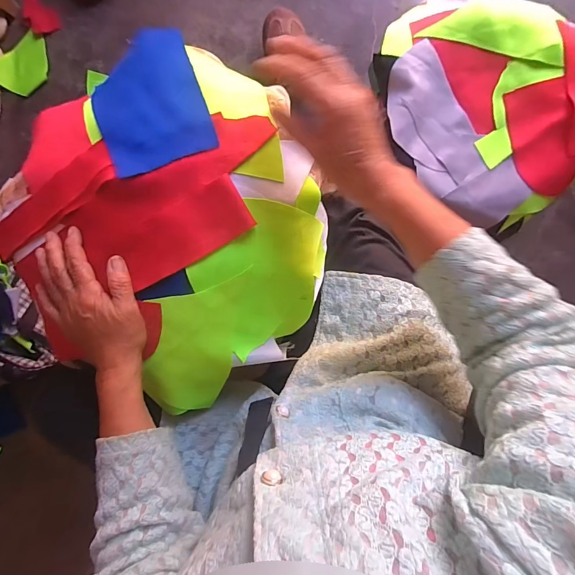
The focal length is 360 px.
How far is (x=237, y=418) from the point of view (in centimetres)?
43.7

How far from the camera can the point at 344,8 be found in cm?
79.2

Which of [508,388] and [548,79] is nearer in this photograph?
[508,388]

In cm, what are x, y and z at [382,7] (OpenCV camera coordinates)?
(19.7, -58.9, 78.1)

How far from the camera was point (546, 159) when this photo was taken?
523mm

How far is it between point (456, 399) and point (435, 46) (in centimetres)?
46.7

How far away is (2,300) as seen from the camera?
77.1cm

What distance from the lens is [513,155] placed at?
20.74 inches

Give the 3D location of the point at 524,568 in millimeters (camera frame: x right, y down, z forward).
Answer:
(107, 128, 167)

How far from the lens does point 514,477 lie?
219mm

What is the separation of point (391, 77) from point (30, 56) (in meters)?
0.859

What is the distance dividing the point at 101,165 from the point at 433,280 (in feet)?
1.126

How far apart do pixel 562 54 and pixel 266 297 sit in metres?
0.510

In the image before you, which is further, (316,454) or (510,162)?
(510,162)

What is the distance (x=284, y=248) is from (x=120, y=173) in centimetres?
18.0

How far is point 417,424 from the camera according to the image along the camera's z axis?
0.358 metres

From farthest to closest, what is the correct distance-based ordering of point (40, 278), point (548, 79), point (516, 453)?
point (548, 79) → point (40, 278) → point (516, 453)

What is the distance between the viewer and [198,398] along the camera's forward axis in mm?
437

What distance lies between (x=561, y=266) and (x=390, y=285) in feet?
1.969

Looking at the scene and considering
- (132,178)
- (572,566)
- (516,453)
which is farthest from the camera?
(132,178)

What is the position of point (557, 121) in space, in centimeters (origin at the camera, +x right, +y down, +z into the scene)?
(35.8, -22.0, 50.7)

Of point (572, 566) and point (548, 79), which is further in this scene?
point (548, 79)

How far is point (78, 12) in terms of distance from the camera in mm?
809
